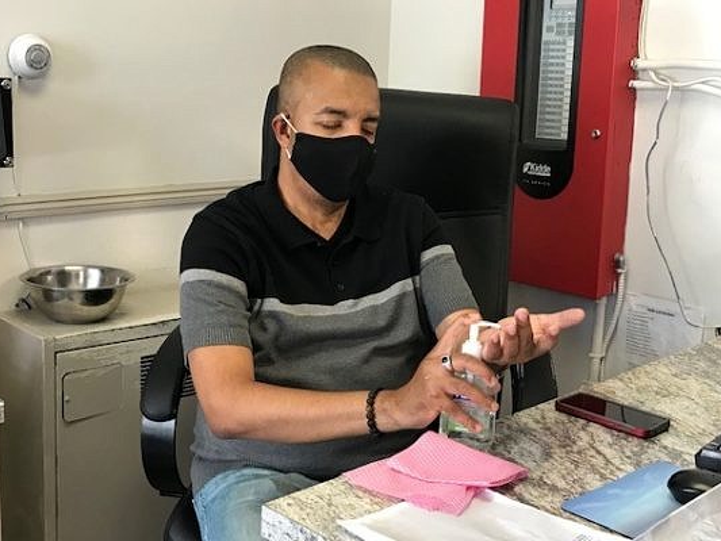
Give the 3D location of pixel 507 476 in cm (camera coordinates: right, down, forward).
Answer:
(17, 24, 115)

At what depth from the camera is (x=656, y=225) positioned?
2.39m

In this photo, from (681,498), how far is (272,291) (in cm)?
74

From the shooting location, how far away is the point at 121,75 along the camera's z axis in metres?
2.41

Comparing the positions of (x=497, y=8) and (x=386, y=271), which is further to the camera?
(x=497, y=8)

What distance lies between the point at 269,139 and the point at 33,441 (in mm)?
918

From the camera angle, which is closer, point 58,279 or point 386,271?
point 386,271

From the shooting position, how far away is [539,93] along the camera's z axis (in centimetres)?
246

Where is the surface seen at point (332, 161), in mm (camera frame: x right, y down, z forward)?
(-47, -180, 1621)

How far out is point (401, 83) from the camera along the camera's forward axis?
298 centimetres

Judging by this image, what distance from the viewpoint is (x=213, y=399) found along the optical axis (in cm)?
144

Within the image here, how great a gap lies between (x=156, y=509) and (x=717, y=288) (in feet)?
4.74

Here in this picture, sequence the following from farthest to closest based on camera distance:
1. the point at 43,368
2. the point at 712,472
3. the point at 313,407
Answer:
the point at 43,368, the point at 313,407, the point at 712,472

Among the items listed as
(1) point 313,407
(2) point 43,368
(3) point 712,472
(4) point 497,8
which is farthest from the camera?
(4) point 497,8

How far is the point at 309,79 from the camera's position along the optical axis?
5.40 feet

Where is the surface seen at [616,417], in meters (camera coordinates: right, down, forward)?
(0.36, 0.21, 1.38)

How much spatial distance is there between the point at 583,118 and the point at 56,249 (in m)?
1.31

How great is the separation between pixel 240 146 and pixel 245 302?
1216 millimetres

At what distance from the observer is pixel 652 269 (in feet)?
7.93

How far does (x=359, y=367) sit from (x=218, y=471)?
0.28m

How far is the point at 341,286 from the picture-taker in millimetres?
1649

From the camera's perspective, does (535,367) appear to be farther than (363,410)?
Yes

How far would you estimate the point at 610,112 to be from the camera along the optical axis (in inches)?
91.2
